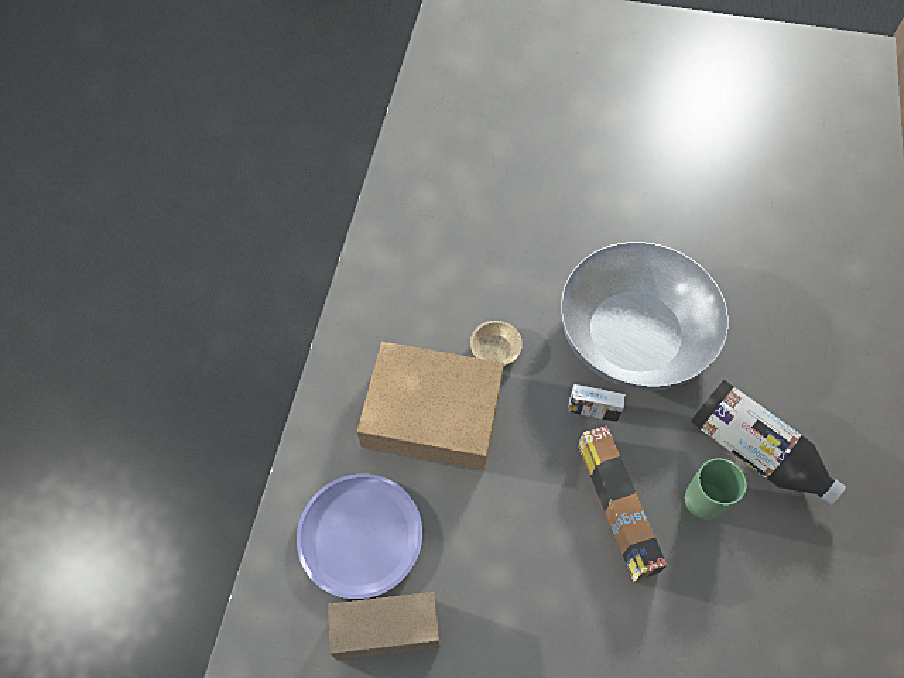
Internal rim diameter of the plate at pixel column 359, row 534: 14 cm
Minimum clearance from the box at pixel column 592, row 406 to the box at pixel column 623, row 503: 3 cm
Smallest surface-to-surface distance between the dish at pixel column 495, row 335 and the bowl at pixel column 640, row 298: 6 cm
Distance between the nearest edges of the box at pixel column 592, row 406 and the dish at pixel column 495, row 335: 8 cm
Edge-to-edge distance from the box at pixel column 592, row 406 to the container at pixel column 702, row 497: 11 cm
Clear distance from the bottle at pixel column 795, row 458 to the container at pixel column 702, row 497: 3 cm
